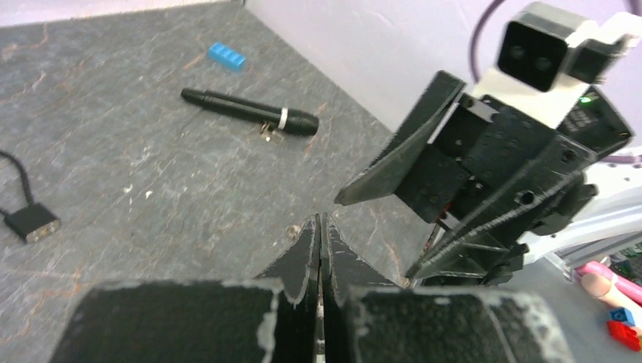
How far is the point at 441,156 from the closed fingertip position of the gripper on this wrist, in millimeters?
132

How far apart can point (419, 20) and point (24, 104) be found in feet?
2.194

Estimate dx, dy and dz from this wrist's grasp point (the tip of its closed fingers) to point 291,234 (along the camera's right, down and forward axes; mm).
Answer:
(-50, 57, 330)

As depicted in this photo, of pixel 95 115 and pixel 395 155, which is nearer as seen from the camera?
pixel 395 155

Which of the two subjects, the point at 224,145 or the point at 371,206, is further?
the point at 371,206

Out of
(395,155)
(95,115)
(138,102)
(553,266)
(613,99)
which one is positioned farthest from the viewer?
(553,266)

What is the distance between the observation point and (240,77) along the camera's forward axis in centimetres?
64.1

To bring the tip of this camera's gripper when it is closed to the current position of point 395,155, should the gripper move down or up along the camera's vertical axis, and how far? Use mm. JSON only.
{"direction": "up", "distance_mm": 37}

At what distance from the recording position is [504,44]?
21.4cm

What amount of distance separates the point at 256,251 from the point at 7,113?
0.357 meters

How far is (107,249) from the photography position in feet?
1.204

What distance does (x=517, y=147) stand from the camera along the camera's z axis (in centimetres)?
21.0

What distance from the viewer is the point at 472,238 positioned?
197 mm

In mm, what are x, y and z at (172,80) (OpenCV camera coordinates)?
(-263, -176, 559)

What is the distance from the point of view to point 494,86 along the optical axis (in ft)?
0.759

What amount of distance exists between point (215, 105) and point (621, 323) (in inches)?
34.94

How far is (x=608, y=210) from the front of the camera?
0.382 m

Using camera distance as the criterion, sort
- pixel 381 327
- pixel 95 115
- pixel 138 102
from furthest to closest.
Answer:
1. pixel 138 102
2. pixel 95 115
3. pixel 381 327

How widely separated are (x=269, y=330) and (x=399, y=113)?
2.575 ft

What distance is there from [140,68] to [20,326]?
0.408m

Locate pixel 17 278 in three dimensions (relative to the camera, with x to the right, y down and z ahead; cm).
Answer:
(-30.3, 9.4, 31.9)

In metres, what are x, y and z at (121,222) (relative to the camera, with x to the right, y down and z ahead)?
(-0.246, 0.048, 0.390)

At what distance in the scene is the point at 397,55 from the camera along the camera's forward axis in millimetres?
715

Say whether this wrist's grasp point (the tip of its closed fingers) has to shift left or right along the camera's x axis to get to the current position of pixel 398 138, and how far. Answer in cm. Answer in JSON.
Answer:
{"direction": "right", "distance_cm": 5.1}

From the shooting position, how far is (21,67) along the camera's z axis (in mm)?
454

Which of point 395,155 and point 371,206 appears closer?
point 395,155

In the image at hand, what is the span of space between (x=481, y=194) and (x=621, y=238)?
2.226ft
